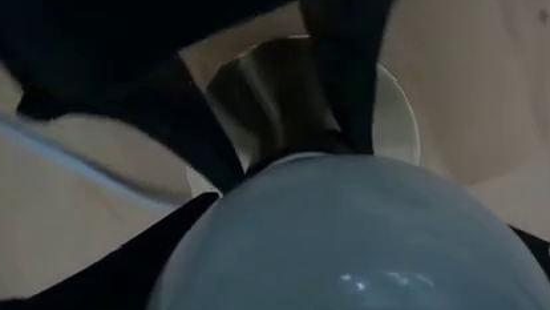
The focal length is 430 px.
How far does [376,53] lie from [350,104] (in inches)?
0.66

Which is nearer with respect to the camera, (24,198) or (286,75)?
(286,75)

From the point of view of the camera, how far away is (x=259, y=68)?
0.573 feet

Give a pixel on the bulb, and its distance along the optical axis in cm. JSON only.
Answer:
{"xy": [350, 262], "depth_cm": 5.8}

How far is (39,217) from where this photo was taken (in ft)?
0.663

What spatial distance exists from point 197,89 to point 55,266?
0.131 m

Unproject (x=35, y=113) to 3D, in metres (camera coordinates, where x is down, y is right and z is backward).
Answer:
(-0.009, -0.053, -0.096)

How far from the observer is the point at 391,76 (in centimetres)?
17.7

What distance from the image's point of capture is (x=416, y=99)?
0.180 meters

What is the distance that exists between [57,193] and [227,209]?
16.0 centimetres

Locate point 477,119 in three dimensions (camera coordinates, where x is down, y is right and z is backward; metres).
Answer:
(-0.015, 0.085, -0.181)

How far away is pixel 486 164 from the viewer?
0.186 metres

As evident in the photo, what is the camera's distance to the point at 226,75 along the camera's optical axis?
0.179 m

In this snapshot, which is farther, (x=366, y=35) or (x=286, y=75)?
(x=286, y=75)

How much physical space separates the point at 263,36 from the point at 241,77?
1.9 centimetres

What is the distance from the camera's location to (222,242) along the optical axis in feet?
0.210

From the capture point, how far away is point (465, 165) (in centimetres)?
18.6

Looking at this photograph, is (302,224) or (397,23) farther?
(397,23)
